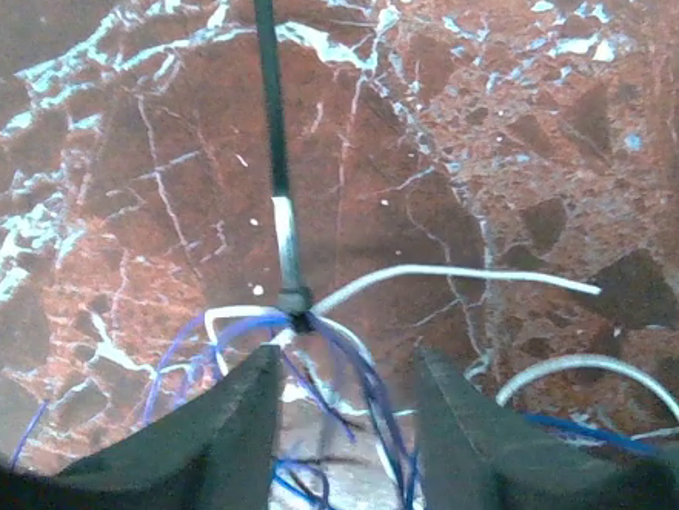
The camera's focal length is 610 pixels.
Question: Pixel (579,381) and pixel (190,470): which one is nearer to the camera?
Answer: pixel (190,470)

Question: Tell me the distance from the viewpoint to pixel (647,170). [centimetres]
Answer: 18.0 centimeters

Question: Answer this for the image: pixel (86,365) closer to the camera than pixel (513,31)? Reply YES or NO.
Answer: NO

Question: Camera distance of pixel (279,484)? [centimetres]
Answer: 20.6 centimeters

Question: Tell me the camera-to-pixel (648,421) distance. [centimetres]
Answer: 17.2 centimeters

